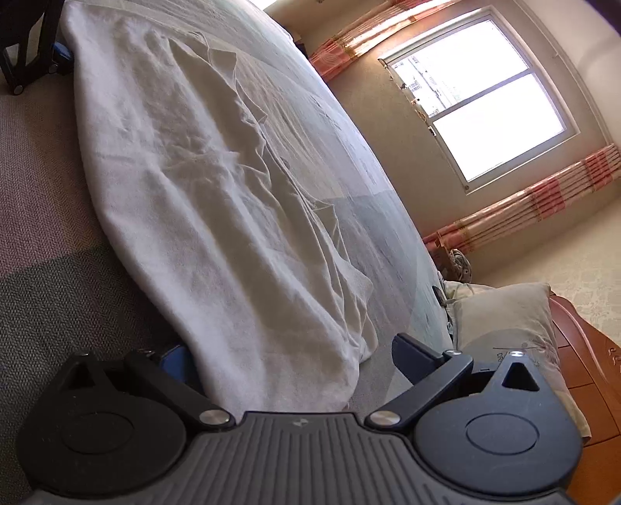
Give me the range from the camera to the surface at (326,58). Approximately 195.8 cm
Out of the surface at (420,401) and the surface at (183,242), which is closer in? The surface at (420,401)
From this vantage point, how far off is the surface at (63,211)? Approximately 10.6 cm
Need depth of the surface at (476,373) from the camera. Approximately 7.9 cm
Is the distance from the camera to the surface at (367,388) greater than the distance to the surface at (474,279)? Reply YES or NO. NO
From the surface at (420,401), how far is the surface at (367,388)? Approximately 22.9 cm
